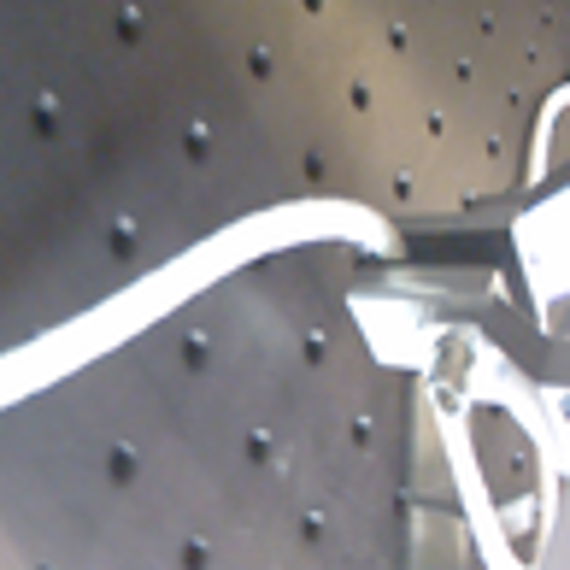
The picture puts the point at (414, 79) at a depth of 18.5 centimeters.
The point at (467, 167) sits 20.1 centimeters from the camera.
The vector from the point at (402, 161) to the point at (449, 79) has a length of 3.6 centimeters.
Relative to the camera, the point at (337, 55) sits at a depth of 16.4 centimeters.
Measured point to point, the point at (273, 296) and the point at (467, 167) are 9.0 centimeters apart.
Behind the point at (273, 296), at a greater camera distance, sits the point at (449, 79), by 5.0 centimeters.
